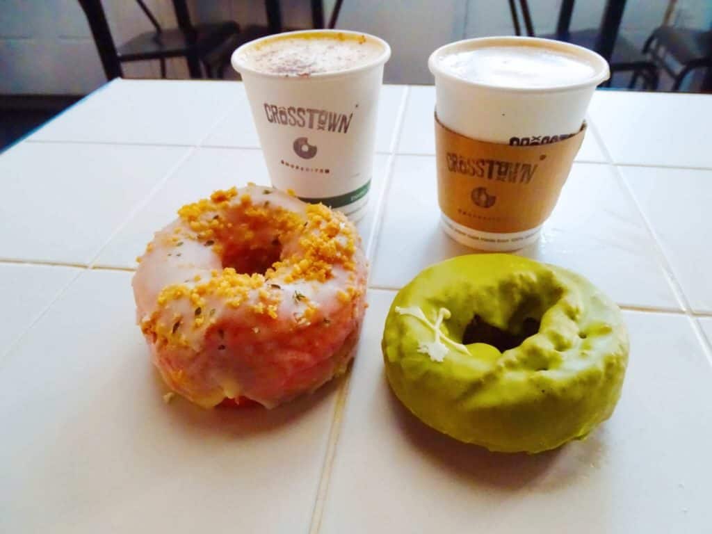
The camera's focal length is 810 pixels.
In this photo, of the green glazed doughnut at (505, 352) and the kraft cup sleeve at (502, 179), the one closer to the camera is the green glazed doughnut.
In this image, the depth of the paper coffee cup at (511, 124) is roughly 14.3 inches.
From where the picture was taken, the white paper cup at (509, 116) is about 14.1 inches away.
As the crow flies, the white paper cup at (509, 116) to the green glazed doughnut at (505, 352) is 4.3 inches.
Of the spot at pixel (402, 250) and the spot at pixel (446, 323), the one with the larger depth is the spot at pixel (402, 250).
A straight line from the kraft cup sleeve at (502, 179) to the paper coffee cup at (511, 124) would be 1.1 inches long.
